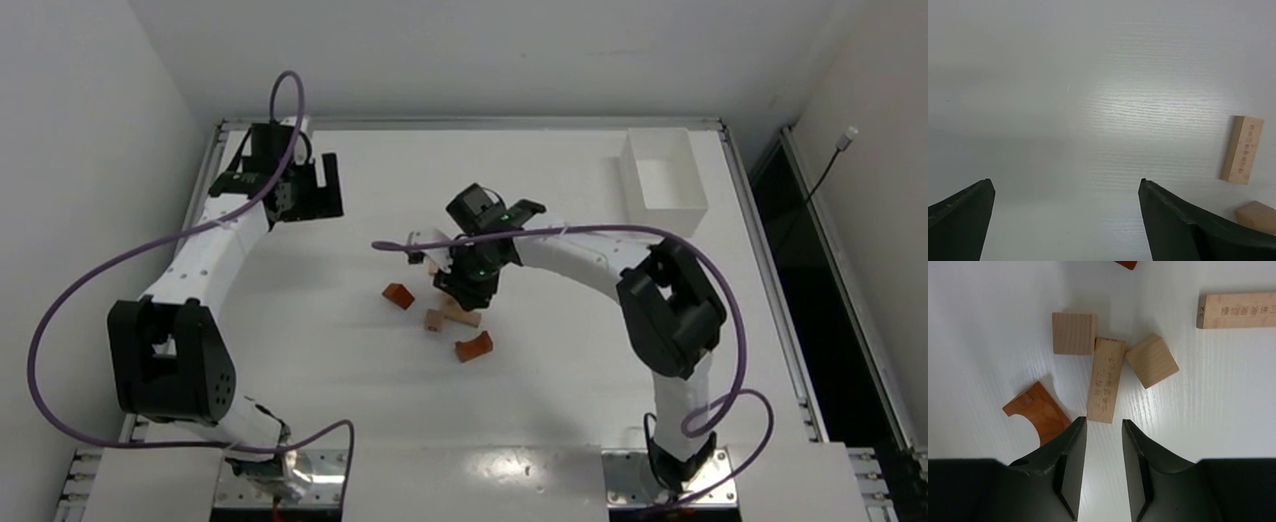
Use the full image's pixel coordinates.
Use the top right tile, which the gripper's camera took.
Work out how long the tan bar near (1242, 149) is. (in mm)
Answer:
74 mm
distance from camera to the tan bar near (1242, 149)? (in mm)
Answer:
306 mm
